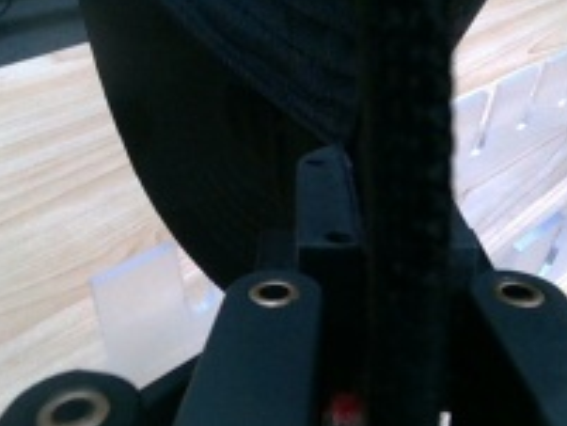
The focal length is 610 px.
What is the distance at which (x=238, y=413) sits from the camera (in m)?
0.06

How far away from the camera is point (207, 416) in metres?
0.06

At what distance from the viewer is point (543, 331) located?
6.8 cm

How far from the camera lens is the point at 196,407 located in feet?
0.19

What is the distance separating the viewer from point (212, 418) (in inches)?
2.22

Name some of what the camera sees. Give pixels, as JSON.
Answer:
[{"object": "clear plastic rack", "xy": [548, 165]}, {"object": "black bag", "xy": [401, 108]}]

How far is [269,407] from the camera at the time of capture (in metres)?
0.06
